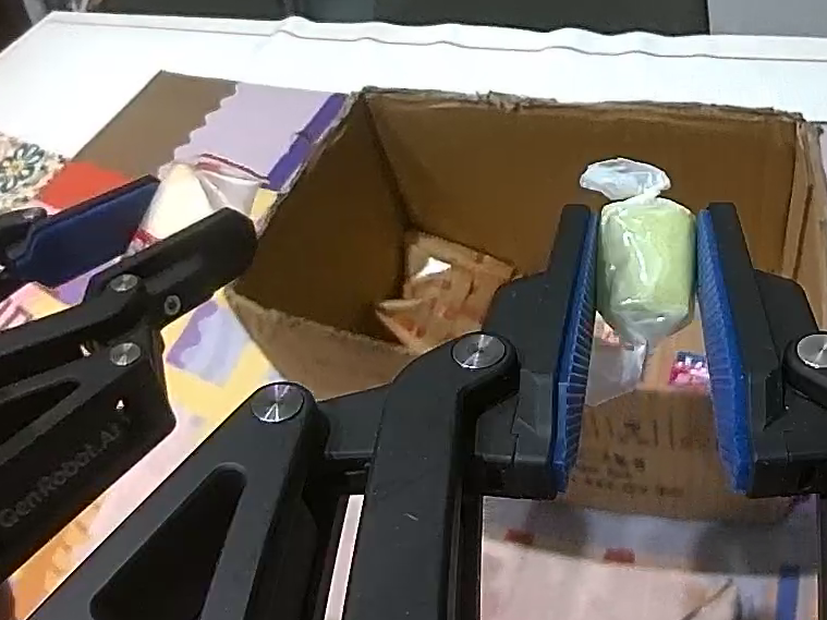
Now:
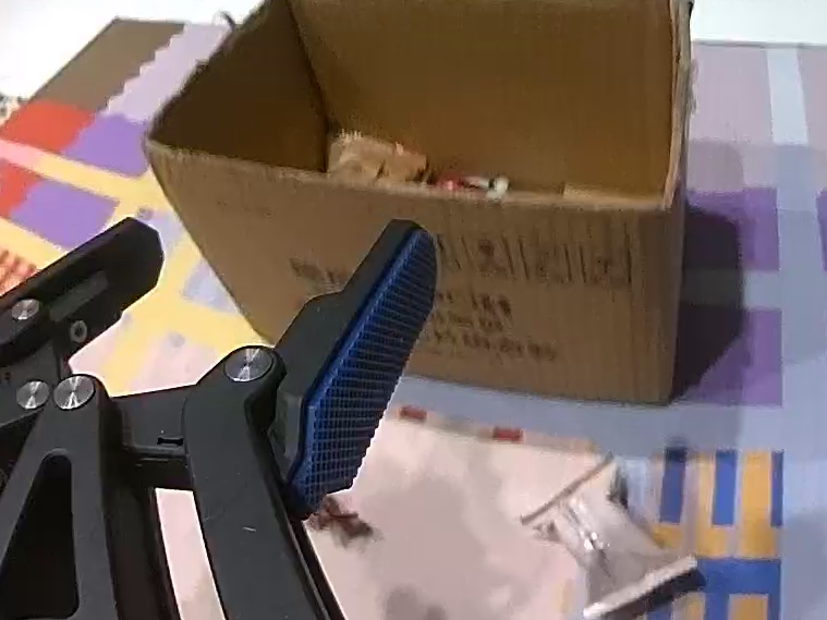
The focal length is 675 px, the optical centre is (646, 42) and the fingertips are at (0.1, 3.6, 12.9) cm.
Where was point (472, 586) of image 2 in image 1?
out of view
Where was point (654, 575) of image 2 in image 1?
out of view
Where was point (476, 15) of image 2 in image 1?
[582, 131]
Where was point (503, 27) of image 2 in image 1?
[611, 143]
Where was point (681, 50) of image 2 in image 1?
[804, 174]
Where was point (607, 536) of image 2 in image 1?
out of view
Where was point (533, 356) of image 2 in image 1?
[657, 494]
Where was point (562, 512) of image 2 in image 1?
out of view
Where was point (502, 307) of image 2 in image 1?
[636, 463]
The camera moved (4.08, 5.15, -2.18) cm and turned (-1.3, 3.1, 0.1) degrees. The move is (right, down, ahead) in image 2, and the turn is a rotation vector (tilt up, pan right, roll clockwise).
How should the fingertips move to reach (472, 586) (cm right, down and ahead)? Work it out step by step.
Same point in image 1: out of view, so can't triangulate
Depth ≈ 21.1 cm
Right of the camera ≈ -7.5 cm
Down from the camera ≈ 23.3 cm
Offset = (right, down, depth) - fingertips = (-7.5, 23.3, 21.1) - (0.1, 3.6, 12.9) = (-7.6, 19.7, 8.2) cm
Between the fingers? no
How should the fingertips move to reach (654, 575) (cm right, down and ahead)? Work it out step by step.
Same point in image 1: out of view, so can't triangulate
Depth ≈ 20.4 cm
Right of the camera ≈ 0.3 cm
Down from the camera ≈ 21.0 cm
Offset = (right, down, depth) - fingertips = (0.3, 21.0, 20.4) - (0.1, 3.6, 12.9) = (0.2, 17.4, 7.5) cm
Between the fingers? no
